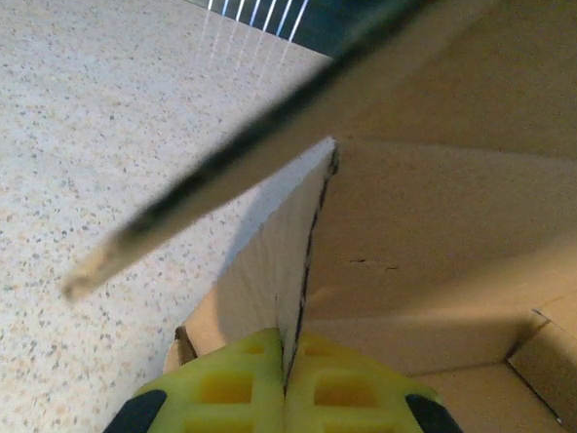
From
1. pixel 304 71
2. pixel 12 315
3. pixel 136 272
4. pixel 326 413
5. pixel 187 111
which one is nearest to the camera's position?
pixel 326 413

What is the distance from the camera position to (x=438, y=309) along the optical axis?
21.8 centimetres

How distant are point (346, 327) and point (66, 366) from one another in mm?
150

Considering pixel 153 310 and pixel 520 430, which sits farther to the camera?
pixel 520 430

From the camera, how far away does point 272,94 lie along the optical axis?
416 mm

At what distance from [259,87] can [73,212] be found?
0.244 meters

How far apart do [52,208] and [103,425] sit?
13.9cm

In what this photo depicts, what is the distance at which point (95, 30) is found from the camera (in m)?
0.365

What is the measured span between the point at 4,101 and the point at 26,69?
0.143ft

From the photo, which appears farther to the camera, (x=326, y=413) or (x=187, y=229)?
(x=187, y=229)

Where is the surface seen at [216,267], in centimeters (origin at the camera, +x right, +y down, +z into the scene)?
(-5.0, 3.6, 26.5)

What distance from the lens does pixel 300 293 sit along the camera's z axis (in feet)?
0.249

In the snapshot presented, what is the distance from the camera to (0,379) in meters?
0.182

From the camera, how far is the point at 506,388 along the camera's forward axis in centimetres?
27.3

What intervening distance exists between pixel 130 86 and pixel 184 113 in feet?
0.179

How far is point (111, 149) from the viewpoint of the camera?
0.949 feet

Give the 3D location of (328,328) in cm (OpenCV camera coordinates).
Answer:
(2.1, 5.9, 20.0)

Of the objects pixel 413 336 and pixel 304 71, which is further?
pixel 304 71

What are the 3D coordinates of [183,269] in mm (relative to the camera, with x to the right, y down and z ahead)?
(-71, 36, 254)

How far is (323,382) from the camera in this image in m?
0.070

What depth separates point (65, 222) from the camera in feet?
0.792

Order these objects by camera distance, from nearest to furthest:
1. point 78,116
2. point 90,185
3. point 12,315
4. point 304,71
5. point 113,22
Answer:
point 12,315 → point 90,185 → point 78,116 → point 113,22 → point 304,71

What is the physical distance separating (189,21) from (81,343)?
0.380 metres
